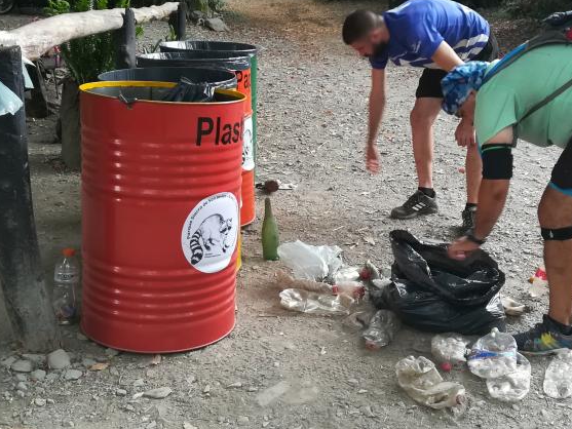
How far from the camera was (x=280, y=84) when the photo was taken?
9751 millimetres

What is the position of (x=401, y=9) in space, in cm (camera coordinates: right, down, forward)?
(65, -115, 428)

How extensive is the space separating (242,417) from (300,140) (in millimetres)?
4413

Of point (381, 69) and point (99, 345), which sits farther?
point (381, 69)

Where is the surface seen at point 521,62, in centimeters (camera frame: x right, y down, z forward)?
(91, -59, 293)

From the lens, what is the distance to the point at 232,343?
3457 millimetres

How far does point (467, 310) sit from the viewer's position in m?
3.49

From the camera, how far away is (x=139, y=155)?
3054 mm

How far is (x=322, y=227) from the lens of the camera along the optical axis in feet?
16.1

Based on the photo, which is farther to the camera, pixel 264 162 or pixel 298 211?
pixel 264 162

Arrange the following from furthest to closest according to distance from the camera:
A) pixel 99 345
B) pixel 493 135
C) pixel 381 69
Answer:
1. pixel 381 69
2. pixel 99 345
3. pixel 493 135

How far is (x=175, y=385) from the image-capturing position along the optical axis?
10.2 feet

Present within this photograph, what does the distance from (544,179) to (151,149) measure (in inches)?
153

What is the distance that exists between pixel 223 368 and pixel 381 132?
15.0 ft

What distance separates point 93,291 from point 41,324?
0.81 ft

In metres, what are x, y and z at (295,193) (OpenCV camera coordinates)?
(0.07, -0.15, 5.54)

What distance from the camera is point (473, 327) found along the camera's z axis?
3459 mm

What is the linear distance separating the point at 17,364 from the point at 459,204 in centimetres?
325

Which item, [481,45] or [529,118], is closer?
[529,118]

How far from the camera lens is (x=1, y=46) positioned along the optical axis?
2.90m

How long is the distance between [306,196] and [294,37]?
900 cm

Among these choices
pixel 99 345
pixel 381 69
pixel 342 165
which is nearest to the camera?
pixel 99 345

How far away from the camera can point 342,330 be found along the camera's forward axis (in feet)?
11.8
